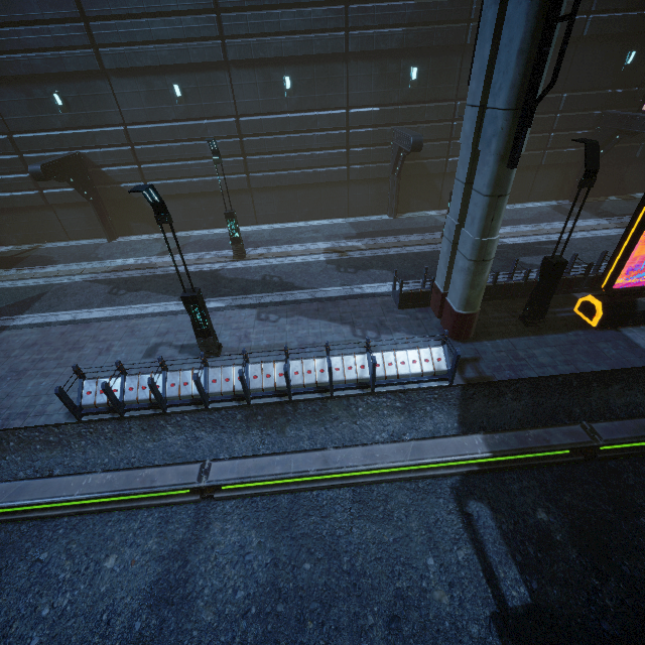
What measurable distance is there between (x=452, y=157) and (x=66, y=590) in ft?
79.0

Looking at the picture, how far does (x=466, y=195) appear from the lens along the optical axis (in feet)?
30.5

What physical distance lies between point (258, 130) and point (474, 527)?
1974 centimetres

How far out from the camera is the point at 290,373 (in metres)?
9.47

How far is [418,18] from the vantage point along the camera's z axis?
15.5 m

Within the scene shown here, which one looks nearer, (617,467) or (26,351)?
(617,467)

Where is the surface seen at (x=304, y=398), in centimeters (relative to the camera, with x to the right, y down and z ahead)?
(-51, 220, 932)

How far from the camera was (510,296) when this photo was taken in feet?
41.5

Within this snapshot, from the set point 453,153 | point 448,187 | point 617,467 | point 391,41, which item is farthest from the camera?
point 448,187

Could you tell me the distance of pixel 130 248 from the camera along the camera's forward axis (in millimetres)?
19125

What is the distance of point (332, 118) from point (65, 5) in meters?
12.8

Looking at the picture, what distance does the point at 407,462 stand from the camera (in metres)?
8.02

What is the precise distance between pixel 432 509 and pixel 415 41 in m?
20.3

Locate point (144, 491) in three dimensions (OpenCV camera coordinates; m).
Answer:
(-4.32, 4.10, 7.84)

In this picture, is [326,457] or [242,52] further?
[242,52]

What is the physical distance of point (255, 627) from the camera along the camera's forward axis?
630cm

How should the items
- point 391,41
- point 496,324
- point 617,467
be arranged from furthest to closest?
point 391,41, point 496,324, point 617,467

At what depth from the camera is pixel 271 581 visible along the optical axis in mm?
6867

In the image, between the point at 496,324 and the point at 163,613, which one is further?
the point at 496,324

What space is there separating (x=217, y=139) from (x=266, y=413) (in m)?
16.1

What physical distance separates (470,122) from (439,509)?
32.2 feet

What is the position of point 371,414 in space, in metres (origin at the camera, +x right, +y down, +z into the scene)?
(1.43, 2.70, 9.45)

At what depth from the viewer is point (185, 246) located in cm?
1888
